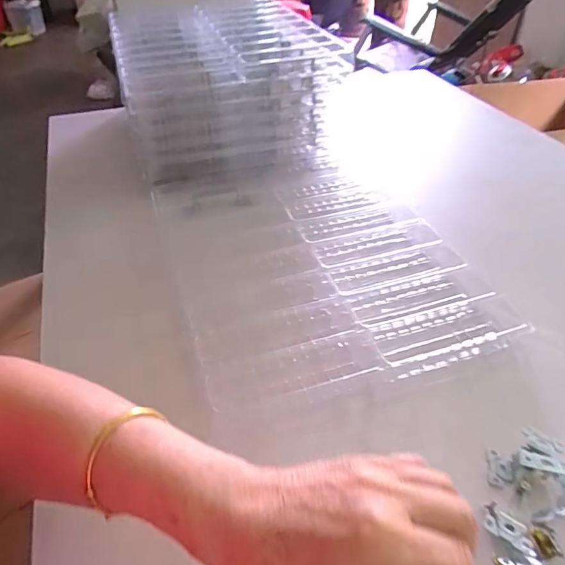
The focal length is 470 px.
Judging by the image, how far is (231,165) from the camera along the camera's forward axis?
77.8 centimetres

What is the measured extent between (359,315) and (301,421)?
0.515 ft

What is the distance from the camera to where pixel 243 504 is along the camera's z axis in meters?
0.24

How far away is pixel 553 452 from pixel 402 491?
0.22 meters

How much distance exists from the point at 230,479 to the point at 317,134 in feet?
2.14

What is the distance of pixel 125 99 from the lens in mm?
642

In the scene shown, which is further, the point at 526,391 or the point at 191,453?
the point at 526,391

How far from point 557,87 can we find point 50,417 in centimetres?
275.1

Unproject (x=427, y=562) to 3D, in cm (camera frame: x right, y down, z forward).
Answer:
(6.5, 12.6, 21.3)

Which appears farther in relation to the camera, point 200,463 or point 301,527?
point 200,463

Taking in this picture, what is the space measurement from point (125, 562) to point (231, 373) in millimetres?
182

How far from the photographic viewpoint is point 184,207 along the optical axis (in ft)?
2.35

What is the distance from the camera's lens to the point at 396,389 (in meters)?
0.47

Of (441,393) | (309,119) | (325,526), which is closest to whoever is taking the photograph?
(325,526)

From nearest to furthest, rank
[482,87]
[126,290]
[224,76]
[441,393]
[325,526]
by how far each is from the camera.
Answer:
[325,526] → [441,393] → [126,290] → [224,76] → [482,87]

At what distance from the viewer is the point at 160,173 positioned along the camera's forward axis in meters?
0.75

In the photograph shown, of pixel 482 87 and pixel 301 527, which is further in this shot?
pixel 482 87

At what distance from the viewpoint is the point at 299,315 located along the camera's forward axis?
0.53 m

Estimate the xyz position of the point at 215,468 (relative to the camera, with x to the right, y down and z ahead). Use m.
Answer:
(-0.037, 0.104, 0.264)

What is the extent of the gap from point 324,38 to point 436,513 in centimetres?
79.3

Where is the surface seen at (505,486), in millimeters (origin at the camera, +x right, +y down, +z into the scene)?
(182, 167, 386)

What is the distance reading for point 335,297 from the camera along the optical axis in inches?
21.88

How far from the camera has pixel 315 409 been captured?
44.0 cm
